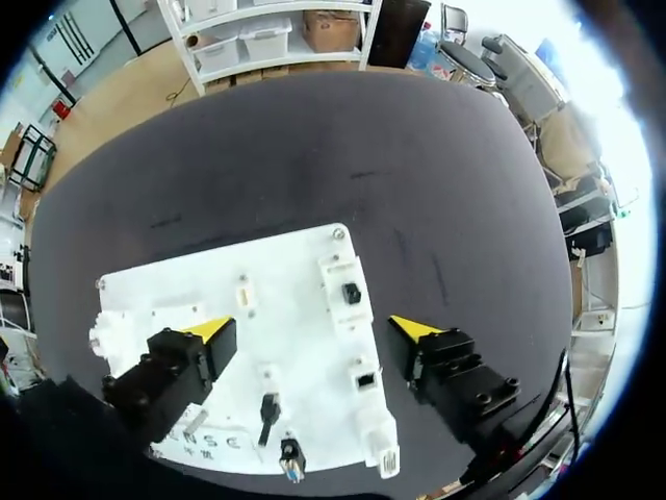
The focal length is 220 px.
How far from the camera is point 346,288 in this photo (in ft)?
0.479

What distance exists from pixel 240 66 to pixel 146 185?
1.207 meters

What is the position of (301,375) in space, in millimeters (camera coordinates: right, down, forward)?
(-17, 111, 162)

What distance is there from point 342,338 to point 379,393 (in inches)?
2.69

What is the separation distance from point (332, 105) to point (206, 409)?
0.351 metres

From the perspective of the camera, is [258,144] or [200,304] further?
[258,144]

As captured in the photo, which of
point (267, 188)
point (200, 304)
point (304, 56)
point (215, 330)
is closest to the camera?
point (215, 330)

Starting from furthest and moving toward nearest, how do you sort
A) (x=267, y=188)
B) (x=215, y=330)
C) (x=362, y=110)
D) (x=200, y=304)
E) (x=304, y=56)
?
(x=304, y=56)
(x=362, y=110)
(x=267, y=188)
(x=200, y=304)
(x=215, y=330)

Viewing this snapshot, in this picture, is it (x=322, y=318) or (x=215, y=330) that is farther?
(x=322, y=318)

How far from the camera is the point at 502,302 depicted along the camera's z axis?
192 millimetres

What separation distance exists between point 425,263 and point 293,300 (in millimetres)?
126

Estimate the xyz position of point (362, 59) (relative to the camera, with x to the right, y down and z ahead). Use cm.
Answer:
(25.9, -114.2, 99.6)

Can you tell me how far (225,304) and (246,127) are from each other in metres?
0.186

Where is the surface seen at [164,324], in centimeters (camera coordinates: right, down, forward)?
(-14.3, 7.4, 15.5)

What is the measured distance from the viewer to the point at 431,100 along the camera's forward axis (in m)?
0.244

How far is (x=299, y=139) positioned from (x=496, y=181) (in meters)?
0.268

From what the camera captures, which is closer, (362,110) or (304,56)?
(362,110)

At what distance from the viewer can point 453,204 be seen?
8.26 inches

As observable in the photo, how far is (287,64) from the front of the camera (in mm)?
995

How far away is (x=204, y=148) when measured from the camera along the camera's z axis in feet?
0.670

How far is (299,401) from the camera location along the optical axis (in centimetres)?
15.6

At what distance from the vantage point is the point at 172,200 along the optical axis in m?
0.190

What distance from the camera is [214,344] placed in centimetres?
7.8
